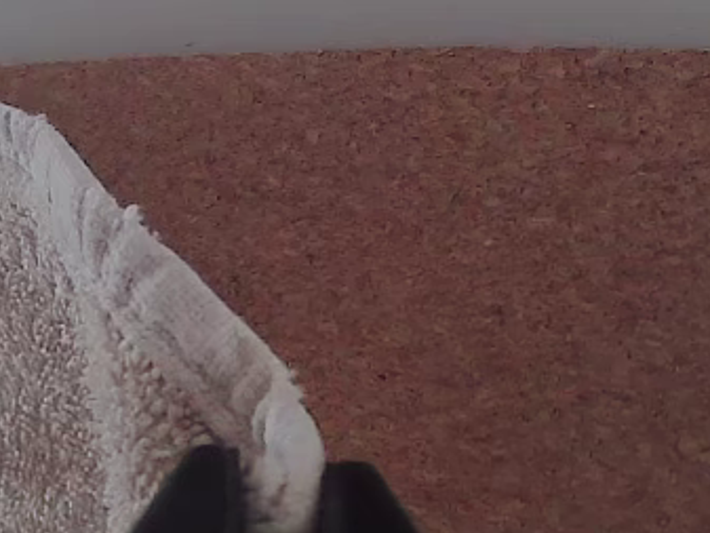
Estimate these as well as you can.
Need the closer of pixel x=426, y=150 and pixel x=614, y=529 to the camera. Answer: pixel x=614, y=529
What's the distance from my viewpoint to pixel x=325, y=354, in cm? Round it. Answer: 17
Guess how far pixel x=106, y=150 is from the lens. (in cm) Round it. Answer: 20
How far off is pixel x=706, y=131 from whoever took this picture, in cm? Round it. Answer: 14
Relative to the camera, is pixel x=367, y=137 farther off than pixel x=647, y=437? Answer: Yep
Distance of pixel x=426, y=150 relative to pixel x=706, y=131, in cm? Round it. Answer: 4
